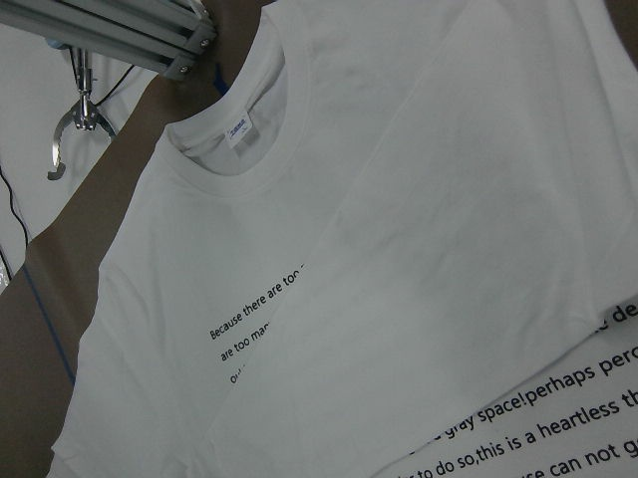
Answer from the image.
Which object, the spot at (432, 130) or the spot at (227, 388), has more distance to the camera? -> spot at (227, 388)
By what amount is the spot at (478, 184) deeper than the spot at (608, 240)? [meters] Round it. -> 0.04
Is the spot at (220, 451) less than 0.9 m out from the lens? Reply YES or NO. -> YES
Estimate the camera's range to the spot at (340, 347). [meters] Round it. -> 0.37
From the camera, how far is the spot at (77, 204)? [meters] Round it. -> 0.55
